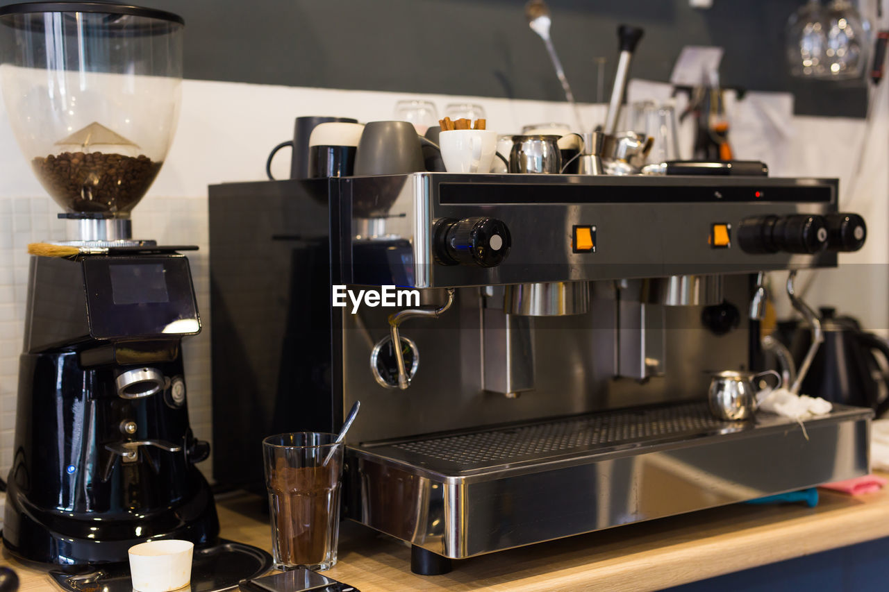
Physically, the drip tray @ x=593, y=474 is about 0.6 m in length.
Comparing the glass of iced coffee @ x=303, y=497 with the steam wand @ x=815, y=332, the object at greater depth is the steam wand.
Physically, out of the dark cup on machine @ x=301, y=145 and the glass of iced coffee @ x=303, y=497, the larger is the glass of iced coffee.
Measured point to point, the steam wand @ x=815, y=332 and the drip tray @ x=593, y=474 are 0.5 m apart.
